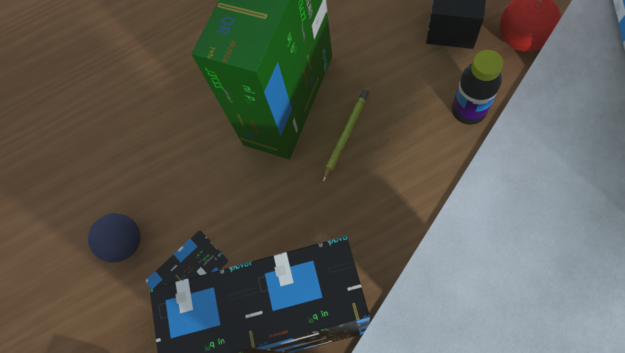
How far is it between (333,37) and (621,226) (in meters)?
0.523

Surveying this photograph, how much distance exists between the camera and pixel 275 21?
44.9 centimetres

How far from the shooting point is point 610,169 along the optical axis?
220mm

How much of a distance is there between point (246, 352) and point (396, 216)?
0.882 feet

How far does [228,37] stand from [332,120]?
0.220 m

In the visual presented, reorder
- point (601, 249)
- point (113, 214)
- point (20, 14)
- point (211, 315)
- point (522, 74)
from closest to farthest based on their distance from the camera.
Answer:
point (601, 249) → point (211, 315) → point (113, 214) → point (522, 74) → point (20, 14)

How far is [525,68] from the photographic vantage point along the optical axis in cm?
63.4

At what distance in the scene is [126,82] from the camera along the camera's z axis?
2.258ft

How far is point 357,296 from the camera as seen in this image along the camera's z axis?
356mm

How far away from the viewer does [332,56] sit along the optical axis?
669mm

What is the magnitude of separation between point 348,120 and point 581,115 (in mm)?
403

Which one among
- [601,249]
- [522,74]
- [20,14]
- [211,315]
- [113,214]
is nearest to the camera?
[601,249]

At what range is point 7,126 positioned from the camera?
26.89 inches

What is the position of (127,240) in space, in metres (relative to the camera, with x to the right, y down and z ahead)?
(-0.207, 0.071, 0.562)

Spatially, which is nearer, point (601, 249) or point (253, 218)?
point (601, 249)

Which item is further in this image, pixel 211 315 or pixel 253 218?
pixel 253 218

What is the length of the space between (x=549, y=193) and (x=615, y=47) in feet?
0.275

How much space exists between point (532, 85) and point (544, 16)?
0.412m

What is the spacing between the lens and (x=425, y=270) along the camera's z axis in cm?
21.3

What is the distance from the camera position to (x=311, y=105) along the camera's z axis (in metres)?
0.642

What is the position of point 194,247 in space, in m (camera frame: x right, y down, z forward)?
(-0.140, 0.084, 0.596)

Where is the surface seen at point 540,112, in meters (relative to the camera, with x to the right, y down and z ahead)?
(0.106, -0.030, 0.233)

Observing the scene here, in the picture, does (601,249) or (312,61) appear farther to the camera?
(312,61)
